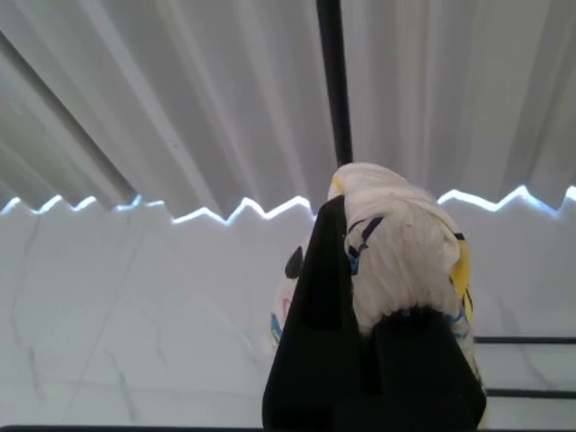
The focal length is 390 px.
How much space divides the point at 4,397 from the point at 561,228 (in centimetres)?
194.6

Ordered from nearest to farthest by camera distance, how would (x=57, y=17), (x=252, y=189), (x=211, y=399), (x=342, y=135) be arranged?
(x=342, y=135)
(x=57, y=17)
(x=211, y=399)
(x=252, y=189)

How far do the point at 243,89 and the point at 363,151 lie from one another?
42.5 centimetres

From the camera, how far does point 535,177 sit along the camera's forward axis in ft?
4.172

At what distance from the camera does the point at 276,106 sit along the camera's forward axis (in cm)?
115.4

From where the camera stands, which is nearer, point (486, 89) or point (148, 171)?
point (486, 89)

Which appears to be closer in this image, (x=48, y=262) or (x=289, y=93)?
(x=289, y=93)

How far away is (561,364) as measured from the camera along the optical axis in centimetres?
101.7

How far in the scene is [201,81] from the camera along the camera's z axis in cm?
110.2

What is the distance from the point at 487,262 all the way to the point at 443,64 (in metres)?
0.661

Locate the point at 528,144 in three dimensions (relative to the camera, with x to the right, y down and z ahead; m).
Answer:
(0.751, -0.223, 1.163)

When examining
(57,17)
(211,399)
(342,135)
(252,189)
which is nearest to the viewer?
(342,135)

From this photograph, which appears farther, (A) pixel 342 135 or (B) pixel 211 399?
(B) pixel 211 399

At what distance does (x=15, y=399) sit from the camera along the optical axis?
1.342m

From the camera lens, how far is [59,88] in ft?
3.828

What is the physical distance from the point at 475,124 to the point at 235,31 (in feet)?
2.403

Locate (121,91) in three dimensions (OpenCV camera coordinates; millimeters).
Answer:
(-473, -357, 1151)

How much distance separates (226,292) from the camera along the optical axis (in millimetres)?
1388

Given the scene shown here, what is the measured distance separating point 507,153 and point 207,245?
109.1 cm

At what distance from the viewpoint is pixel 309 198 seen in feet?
4.954

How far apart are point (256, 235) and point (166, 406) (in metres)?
0.633

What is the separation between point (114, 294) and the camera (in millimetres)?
1482

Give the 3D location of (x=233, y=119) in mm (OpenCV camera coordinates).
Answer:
(-164, -295, 1207)
